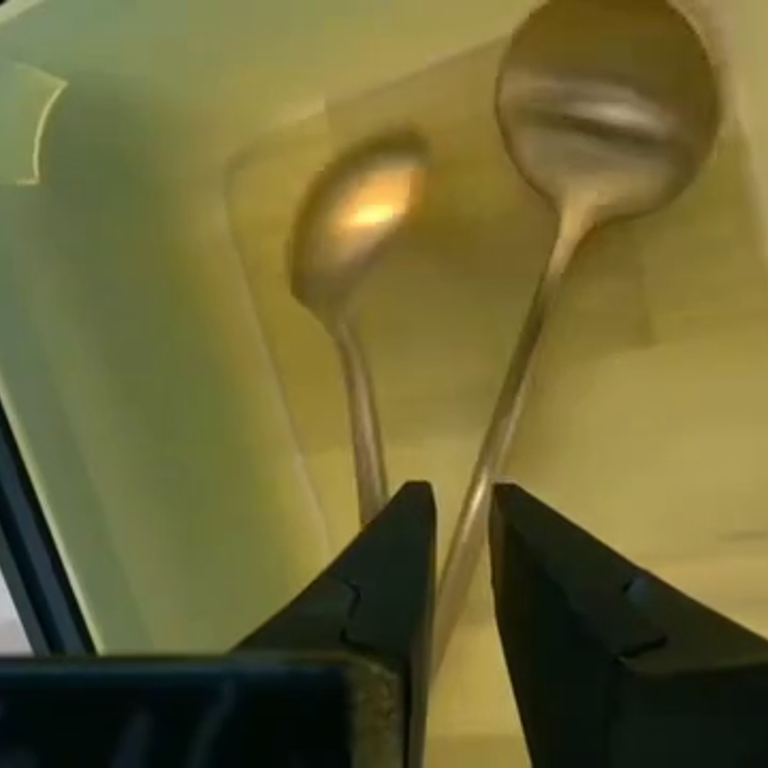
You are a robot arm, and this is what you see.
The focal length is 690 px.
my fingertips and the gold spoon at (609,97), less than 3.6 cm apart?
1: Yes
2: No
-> 2
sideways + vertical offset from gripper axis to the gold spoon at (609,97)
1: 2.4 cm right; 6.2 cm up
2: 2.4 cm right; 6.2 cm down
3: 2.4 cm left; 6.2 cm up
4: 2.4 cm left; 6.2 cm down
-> 1
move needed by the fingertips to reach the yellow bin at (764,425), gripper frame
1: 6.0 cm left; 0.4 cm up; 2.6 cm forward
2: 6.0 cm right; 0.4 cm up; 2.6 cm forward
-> 2
